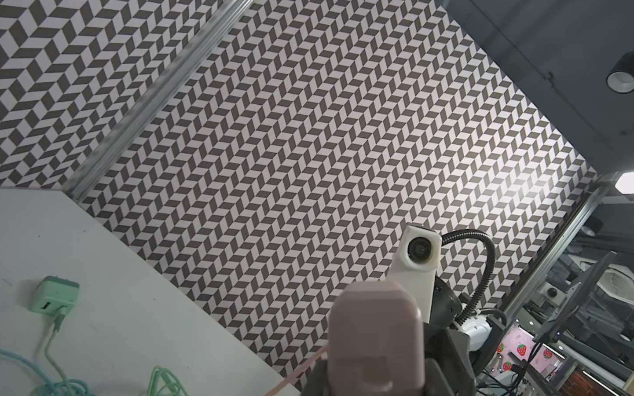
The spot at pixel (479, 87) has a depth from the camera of 75.8 centimetres.
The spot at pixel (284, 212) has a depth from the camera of 79.8 centimetres.
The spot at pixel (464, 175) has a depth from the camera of 76.0 centimetres.
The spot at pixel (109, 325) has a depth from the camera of 53.5 centimetres.
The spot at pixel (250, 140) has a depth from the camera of 80.7 centimetres.
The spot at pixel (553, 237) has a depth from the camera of 73.4 centimetres.
